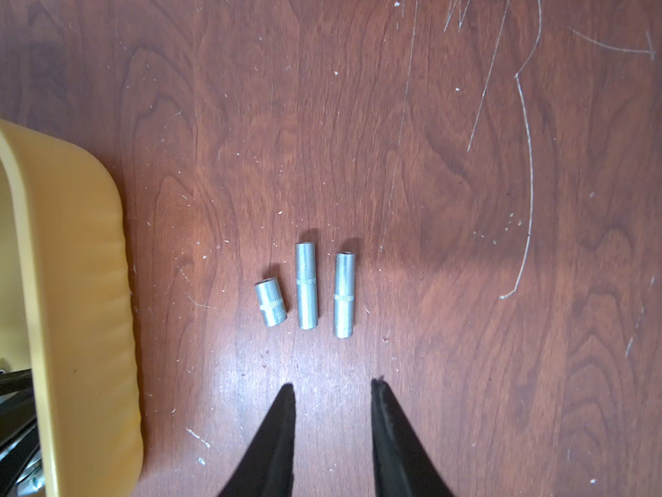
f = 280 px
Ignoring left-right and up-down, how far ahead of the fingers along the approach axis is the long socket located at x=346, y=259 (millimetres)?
74
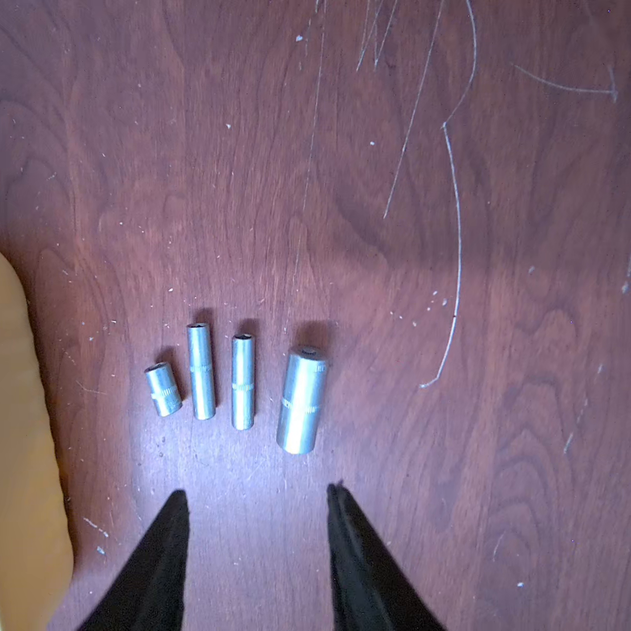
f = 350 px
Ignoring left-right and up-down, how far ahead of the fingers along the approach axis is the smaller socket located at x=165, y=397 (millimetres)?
81
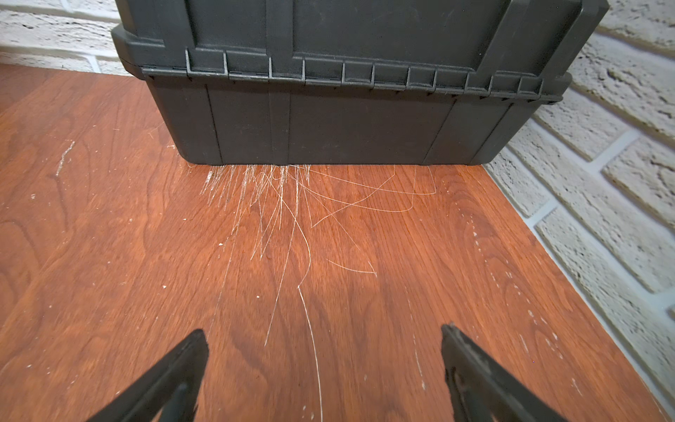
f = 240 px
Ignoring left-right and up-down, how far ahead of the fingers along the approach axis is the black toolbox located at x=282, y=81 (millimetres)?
144
